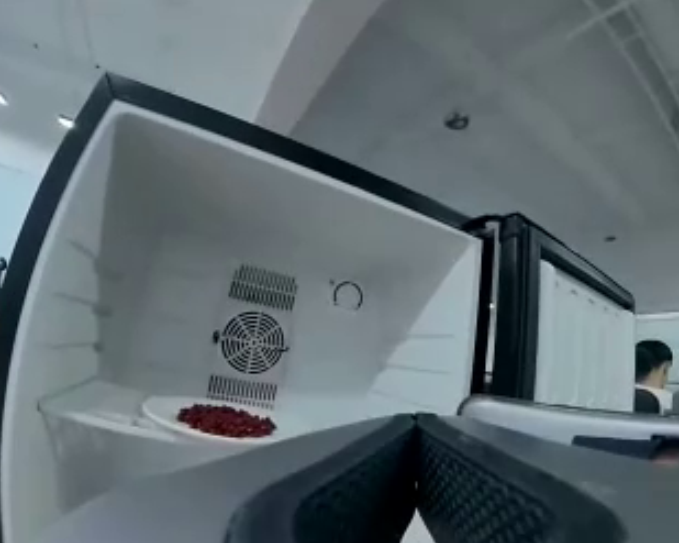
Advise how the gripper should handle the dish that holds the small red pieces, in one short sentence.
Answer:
Grip it by the rim and keep it level so the red pieces don't spill.
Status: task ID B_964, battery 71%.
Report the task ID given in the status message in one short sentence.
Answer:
The task ID is B_964.
Which is closer to where the photo was taken from, the plate at [209, 418] or the surface at [565, 80]?
Answer:
The plate at [209, 418], it seems.
What distance separates the plate at [209, 418] from the surface at [565, 80]? Round it.
Answer:
It's about 310 cm.
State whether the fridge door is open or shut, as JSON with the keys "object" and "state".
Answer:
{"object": "fridge door", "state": "open"}
Need to know how much deeper the surface at [392, 273] is than the surface at [154, 302]. Round it.
Answer:
It's 7 cm farther away.
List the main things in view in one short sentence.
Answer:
In view are a small fridge, a white plate of small red pieces, a dark gripper, ceiling lights and a person in the background.
Does the surface at [275, 363] or the surface at [218, 478] sit farther from the camera?
Answer:
That would be the surface at [275, 363].
